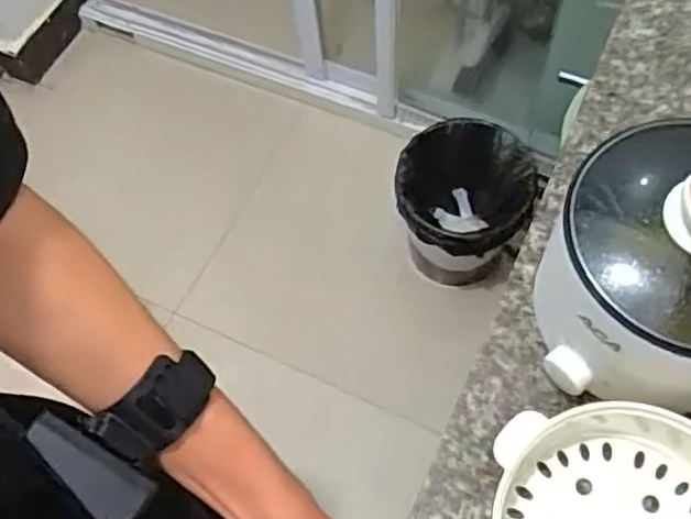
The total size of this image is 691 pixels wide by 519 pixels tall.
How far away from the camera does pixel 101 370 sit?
1.174ft

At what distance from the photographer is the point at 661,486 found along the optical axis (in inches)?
19.19

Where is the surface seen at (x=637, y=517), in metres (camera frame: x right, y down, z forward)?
(0.200, 0.176, 0.483)

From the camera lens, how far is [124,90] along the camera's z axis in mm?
1815

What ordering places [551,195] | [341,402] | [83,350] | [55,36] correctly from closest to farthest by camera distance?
[83,350]
[551,195]
[341,402]
[55,36]

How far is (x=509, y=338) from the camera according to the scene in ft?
1.80

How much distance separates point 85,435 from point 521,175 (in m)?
1.03

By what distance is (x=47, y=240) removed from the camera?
0.34 m

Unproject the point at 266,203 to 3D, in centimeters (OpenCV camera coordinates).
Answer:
(-20.2, -14.3, 181.9)

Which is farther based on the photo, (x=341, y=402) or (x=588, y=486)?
(x=341, y=402)

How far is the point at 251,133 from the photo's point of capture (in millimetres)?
1781

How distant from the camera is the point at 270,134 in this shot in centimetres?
175.8

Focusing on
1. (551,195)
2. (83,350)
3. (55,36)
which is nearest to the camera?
(83,350)

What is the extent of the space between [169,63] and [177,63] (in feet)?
0.07

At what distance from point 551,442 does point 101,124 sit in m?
1.64

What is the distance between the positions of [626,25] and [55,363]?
60.8 centimetres

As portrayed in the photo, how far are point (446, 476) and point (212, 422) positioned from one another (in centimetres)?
21.1

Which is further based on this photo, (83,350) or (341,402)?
(341,402)

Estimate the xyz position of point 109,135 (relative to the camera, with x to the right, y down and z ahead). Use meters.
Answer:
(-0.624, -0.328, 1.870)

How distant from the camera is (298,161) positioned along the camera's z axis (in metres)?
1.75

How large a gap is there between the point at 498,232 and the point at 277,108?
0.74 metres

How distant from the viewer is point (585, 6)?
1.27 metres

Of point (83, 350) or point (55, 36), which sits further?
point (55, 36)
